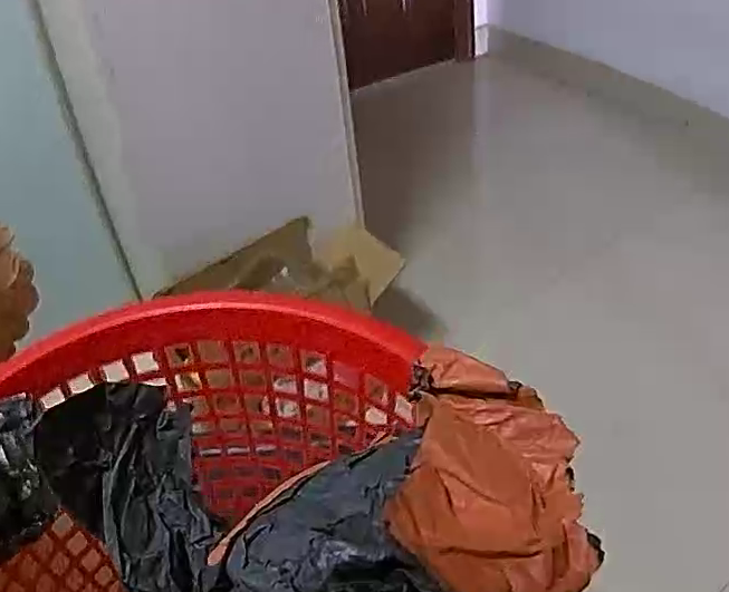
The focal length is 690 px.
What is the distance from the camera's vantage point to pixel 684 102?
1659 millimetres

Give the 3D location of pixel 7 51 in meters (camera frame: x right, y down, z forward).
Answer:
(-0.513, -0.377, 0.867)

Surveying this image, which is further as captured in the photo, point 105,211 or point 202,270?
point 105,211

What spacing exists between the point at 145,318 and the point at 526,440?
0.171 meters

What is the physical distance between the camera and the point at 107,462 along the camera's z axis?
0.116m

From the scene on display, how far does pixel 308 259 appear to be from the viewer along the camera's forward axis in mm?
996

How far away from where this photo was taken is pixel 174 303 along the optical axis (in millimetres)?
235

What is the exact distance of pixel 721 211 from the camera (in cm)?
140.8

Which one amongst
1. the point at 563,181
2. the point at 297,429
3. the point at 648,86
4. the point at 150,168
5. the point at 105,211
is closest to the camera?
the point at 297,429

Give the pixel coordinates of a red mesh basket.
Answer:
(238, 322)

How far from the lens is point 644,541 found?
0.832m

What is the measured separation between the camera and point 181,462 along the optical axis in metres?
0.118

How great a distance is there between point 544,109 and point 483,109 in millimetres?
168

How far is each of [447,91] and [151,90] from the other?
1328 mm

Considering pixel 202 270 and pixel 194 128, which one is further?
pixel 202 270

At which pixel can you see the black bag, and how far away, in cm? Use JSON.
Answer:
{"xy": [104, 456], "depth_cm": 11.7}

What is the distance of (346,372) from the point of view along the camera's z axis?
0.745ft

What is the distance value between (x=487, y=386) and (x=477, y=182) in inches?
58.91

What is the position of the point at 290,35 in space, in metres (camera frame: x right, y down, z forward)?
(-0.093, -0.341, 0.844)
